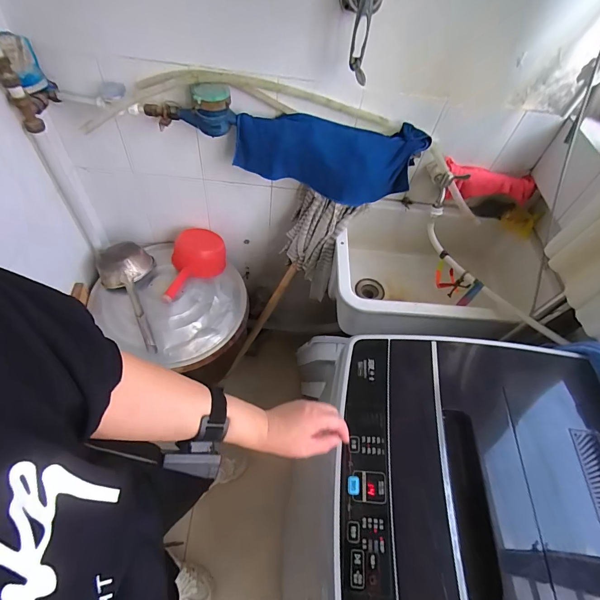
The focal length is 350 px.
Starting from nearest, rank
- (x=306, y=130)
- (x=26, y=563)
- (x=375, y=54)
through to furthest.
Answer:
(x=26, y=563) → (x=375, y=54) → (x=306, y=130)

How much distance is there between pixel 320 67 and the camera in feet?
2.576

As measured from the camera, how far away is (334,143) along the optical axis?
2.787 ft

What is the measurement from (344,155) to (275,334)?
0.810m

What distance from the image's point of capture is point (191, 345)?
98.3 centimetres

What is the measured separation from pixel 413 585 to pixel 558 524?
2.437 ft

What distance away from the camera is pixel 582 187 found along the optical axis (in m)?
0.756

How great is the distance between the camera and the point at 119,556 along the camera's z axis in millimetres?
305

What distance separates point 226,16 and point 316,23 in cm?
20.4

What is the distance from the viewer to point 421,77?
2.516ft

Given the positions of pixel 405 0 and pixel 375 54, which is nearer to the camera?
pixel 405 0

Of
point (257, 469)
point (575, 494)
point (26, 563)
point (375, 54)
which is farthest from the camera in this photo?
point (257, 469)

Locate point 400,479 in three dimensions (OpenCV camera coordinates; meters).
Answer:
(0.169, 0.302, 0.590)

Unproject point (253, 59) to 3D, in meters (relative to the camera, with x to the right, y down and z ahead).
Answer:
(-0.097, -0.501, 0.732)

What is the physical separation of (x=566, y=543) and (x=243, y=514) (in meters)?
1.049

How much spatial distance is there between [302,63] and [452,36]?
0.310m

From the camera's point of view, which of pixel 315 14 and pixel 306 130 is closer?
pixel 315 14

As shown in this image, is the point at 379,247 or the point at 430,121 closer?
the point at 430,121

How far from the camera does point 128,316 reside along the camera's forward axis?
1009 mm

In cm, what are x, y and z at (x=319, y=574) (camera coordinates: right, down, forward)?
(6.6, 93.8, 120.2)

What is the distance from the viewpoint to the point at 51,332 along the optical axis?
269 millimetres

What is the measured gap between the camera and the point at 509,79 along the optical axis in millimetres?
752

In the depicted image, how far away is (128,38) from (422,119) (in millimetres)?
642
